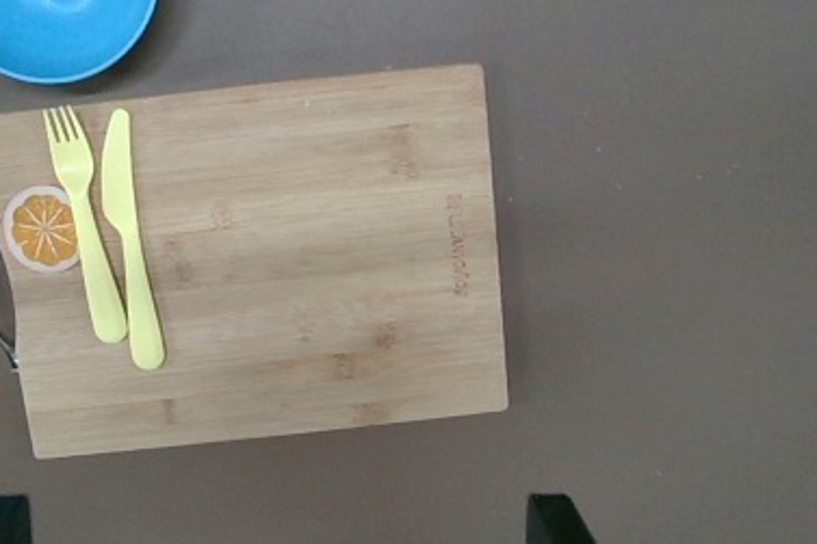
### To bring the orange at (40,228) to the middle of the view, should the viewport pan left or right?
left

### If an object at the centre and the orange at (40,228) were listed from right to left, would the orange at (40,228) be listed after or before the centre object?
after

